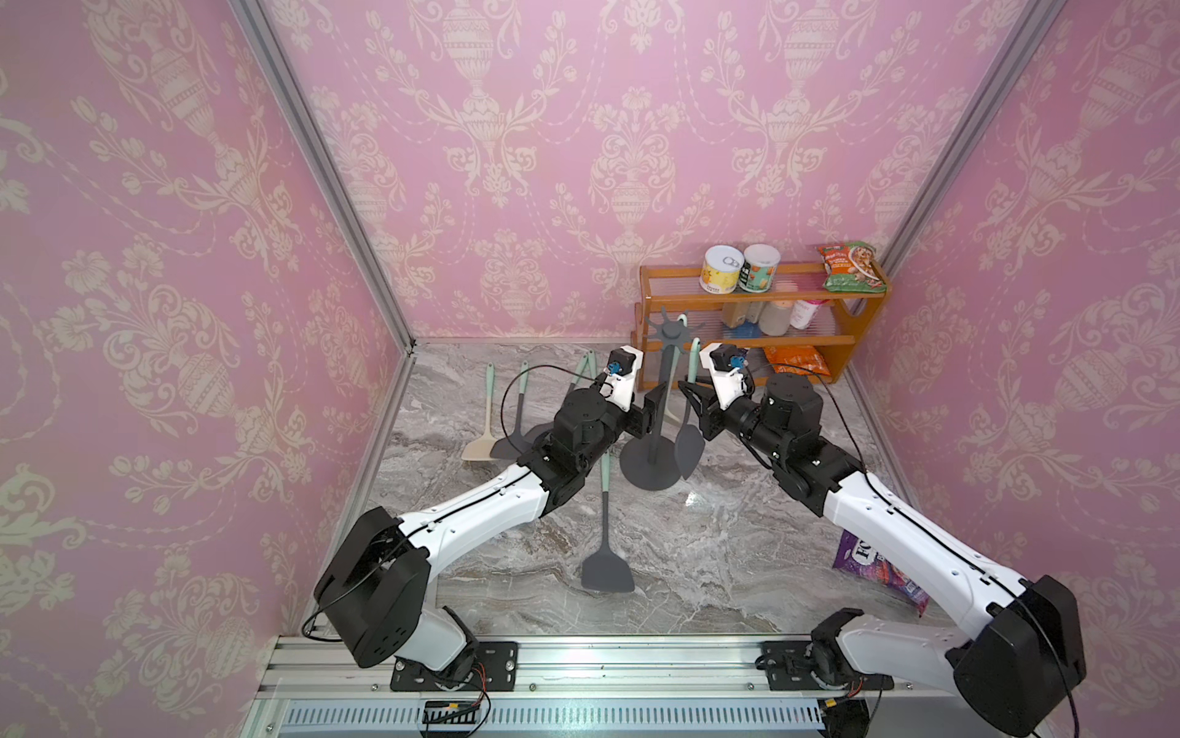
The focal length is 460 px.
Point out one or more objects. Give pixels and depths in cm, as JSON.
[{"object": "mint grey solid spatula", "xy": [608, 571], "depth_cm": 84.7}, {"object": "mint grey ladle", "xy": [689, 446], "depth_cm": 82.5}, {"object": "mint beige scraper spatula", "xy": [485, 445], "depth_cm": 99.7}, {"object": "grey utensil rack stand", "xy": [653, 462], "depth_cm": 99.0}, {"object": "aluminium base rail", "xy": [714, 684], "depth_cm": 74.6}, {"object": "yellow pineapple can", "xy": [719, 274], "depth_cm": 87.7}]
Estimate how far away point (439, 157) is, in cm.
88.9
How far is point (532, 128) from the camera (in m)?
0.844
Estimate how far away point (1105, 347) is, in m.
0.626
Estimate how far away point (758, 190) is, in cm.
93.3
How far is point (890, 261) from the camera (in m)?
1.038
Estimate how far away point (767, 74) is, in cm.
77.6
